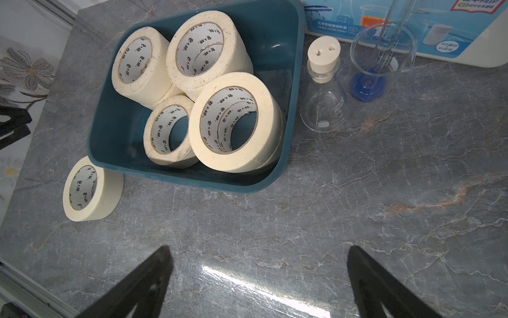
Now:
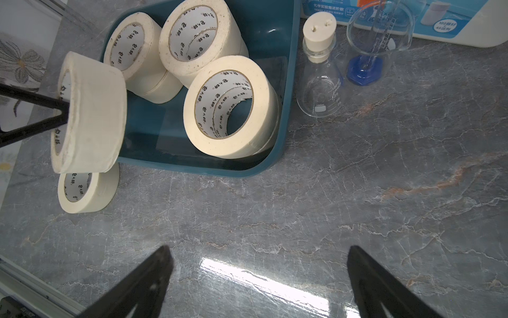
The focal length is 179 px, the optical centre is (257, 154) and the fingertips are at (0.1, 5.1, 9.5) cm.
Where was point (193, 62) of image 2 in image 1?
[199, 77]
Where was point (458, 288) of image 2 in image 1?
[463, 310]
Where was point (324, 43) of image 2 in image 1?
[328, 66]
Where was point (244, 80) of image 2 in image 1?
[249, 96]
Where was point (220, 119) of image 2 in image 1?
[224, 131]
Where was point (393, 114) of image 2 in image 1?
[396, 131]
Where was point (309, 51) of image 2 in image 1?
[313, 72]
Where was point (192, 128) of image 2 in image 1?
[197, 143]
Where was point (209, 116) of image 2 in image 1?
[214, 129]
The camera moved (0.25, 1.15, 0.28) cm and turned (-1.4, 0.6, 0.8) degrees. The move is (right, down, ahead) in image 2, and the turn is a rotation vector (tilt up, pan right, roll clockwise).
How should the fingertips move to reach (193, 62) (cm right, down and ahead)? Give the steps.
Same point in image 1: (199, 77)
Lens distortion: small
Without the rotation = (199, 77) rotated by (1.4, -0.6, -0.8) degrees = (195, 72)
Shift in y = 72 − 62 = 10 px
Pixels from centre = 72 − 154 = -82 px
Depth = (focal length × move down − pixels from centre × move ahead) / shift = (179 × 1.15 − (-82) × 0.28) / 10 = (205.85 − (-22.96)) / 10 = 228.81 / 10 = 22.9 cm
Right of the camera ≈ -8.3 cm
Down from the camera ≈ -11.0 cm
From the fingertips = (right, down, depth) − fingertips = (-8.3, -11.0, 22.9) − (0.1, 5.1, 9.5) = (-8.4, -16.1, 13.4) cm
If I closed now, would that point be between the fingertips? no
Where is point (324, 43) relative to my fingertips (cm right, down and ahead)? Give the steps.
Same point in image 1: (328, 66)
Lens distortion: small, but non-square pixels can throw off triangulation
Depth by eye ≈ 14.6 cm
Right of the camera ≈ 5.5 cm
Down from the camera ≈ -8.4 cm
From the fingertips = (right, down, depth) − fingertips = (5.5, -8.4, 14.6) − (0.1, 5.1, 9.5) = (5.4, -13.5, 5.1) cm
If I closed now, would that point be between the fingertips? no
